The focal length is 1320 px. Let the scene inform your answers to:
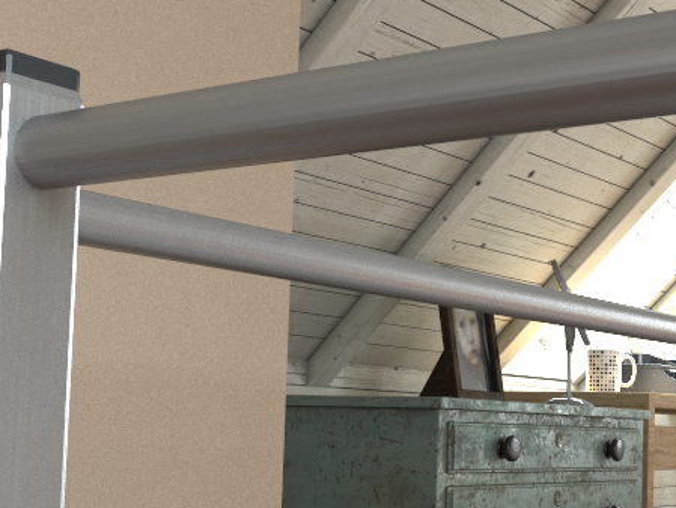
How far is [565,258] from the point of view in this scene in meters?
3.11

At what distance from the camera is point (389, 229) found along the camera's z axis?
261 centimetres

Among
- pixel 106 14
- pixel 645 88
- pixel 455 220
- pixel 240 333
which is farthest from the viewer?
pixel 455 220

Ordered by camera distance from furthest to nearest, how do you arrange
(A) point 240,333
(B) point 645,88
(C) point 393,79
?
1. (A) point 240,333
2. (C) point 393,79
3. (B) point 645,88

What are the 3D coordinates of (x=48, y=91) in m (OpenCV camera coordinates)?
(-0.09, -0.05, 0.44)

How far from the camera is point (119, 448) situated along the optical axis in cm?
130

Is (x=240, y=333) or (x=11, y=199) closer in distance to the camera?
(x=11, y=199)

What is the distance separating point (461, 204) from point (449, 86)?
7.52ft

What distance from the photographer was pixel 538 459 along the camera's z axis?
2.40 meters

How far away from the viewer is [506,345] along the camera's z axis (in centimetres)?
319

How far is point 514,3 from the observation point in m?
2.31

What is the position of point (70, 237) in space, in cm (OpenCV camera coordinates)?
(-9, -1, 44)

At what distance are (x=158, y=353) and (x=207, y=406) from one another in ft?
0.29

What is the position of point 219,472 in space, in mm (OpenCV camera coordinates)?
(-126, 232, 1408)

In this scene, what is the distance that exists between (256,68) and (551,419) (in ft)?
3.97

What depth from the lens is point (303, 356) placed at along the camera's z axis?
9.10 ft

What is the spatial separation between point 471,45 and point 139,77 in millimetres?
1061

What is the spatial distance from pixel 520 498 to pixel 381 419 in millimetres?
311

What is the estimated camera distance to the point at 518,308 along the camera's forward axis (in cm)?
82

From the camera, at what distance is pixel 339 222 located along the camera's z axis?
2495mm

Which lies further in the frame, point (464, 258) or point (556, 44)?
point (464, 258)
